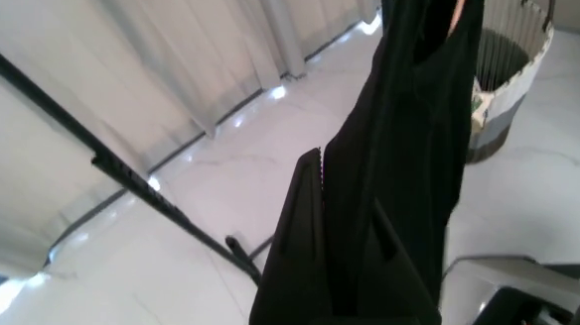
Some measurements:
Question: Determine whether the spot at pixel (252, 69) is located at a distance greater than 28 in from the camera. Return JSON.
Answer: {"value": true}

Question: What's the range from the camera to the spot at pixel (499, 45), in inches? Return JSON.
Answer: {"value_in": 41.9}

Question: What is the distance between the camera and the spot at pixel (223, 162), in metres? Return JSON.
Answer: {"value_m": 1.495}

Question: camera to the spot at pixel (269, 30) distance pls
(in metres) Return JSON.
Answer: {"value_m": 1.501}

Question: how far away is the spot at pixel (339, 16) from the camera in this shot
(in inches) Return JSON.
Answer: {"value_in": 67.1}

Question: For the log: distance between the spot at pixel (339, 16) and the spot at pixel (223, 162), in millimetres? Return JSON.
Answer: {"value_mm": 976}

